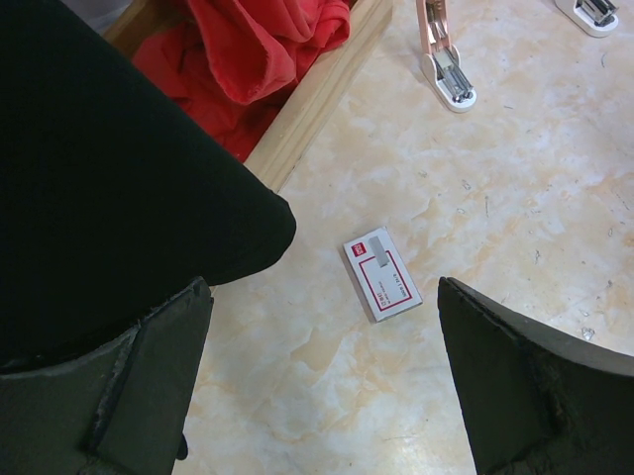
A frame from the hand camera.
Q1. Figure out the depth difference between the point at (417, 407) and the closer point at (92, 137)
A1. 6.9 in.

Q2. So how far away from us is the point at (446, 288) in this picture?
A2. 5.4 in.

Q3. What is the Euclidean distance between the point at (497, 382) and the point at (322, 122)?
A3. 12.4 in.

Q4. Say the depth of the point at (559, 49).
A4. 14.6 in.

Q5. Depth-wise, the point at (446, 457) or the point at (322, 122): which comes first?
A5. The point at (446, 457).

Q6. Tell me how far into the scene the point at (497, 382) sits, measured from the camera.
A6. 3.8 in.

